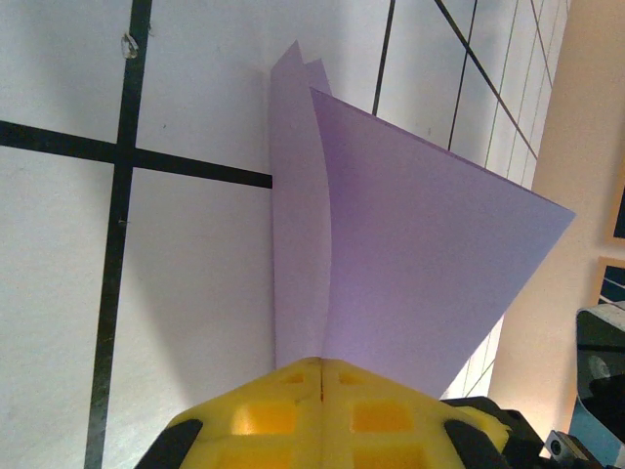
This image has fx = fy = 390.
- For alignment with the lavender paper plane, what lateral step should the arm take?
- 2.8 cm to the right
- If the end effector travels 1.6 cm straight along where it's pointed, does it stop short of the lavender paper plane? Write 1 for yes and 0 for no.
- 1
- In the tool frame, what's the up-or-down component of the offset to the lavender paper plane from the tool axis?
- 1.7 cm up
